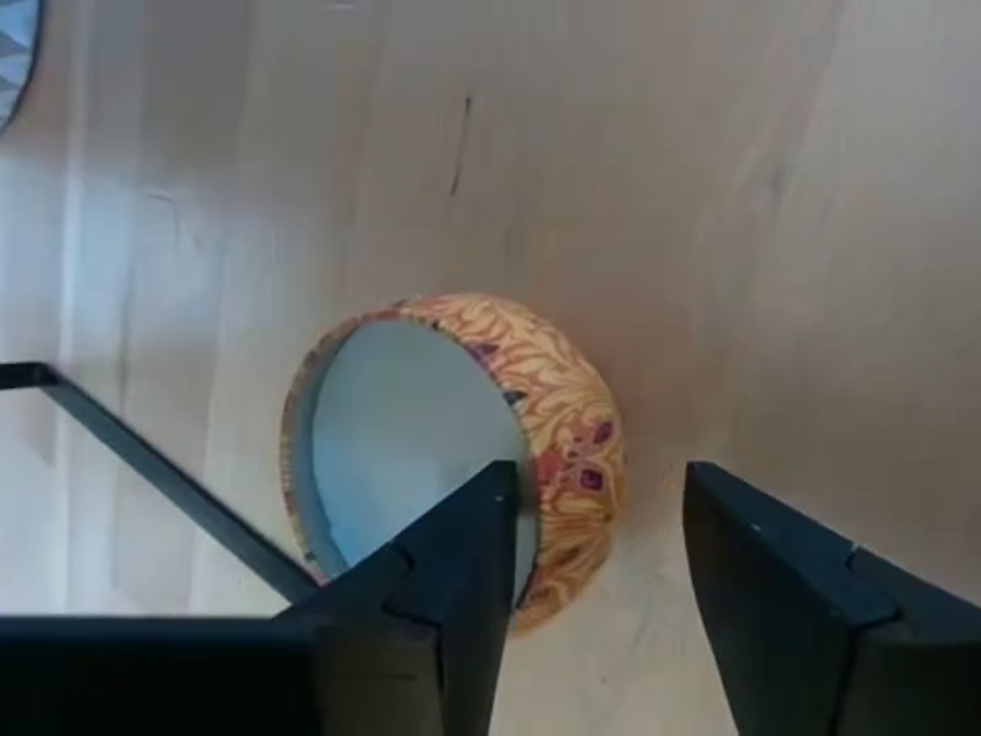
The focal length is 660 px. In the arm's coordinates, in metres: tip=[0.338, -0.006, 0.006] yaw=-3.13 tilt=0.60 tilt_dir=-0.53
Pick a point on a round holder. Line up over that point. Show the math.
Round holder: pixel (460, 454)
Going straight down, the gripper lands at: (598, 490)
Gap right in the picture: about -0.021 m
Gap up in the picture: about 0.006 m
Picture right, in the arm's axes = (cos(yaw), sin(yaw)) = (cos(-3.13), sin(-3.13)) = (-1.000, -0.012)
Picture up, in the arm's axes = (-sin(yaw), cos(yaw)) = (0.012, -1.000)
Move = gap right * picture right + gap up * picture up = -0.021 * (-1.000, -0.012) + 0.006 * (0.012, -1.000) = (0.021, -0.006) m
Target = tip + move = (0.338, -0.006) + (0.021, -0.006) = (0.359, -0.012) m
Length of the move = sqrt(0.021^2 + (-0.006)^2) = 0.022 m
Already lined up (within 0.02 m)? 0.022 >= 0.02, so no
